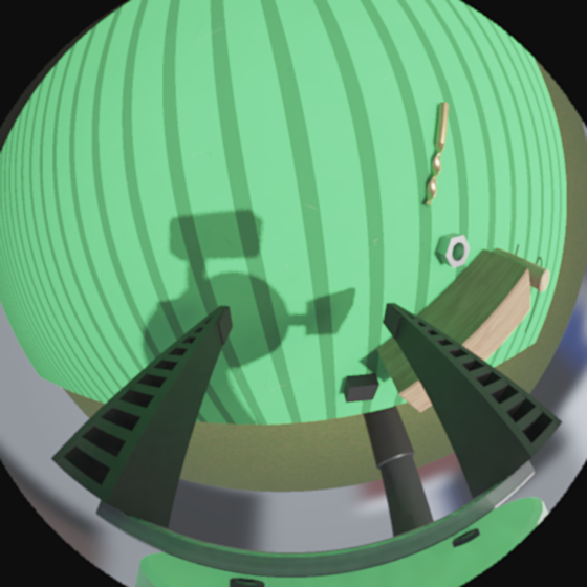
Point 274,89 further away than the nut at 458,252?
no
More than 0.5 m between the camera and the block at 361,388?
no
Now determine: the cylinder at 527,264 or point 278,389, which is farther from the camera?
point 278,389
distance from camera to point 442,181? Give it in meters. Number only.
0.122
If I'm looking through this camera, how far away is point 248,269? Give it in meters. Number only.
0.154
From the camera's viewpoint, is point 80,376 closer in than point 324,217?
no
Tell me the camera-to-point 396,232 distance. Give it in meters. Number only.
0.142
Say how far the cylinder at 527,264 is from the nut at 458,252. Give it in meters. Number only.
0.076
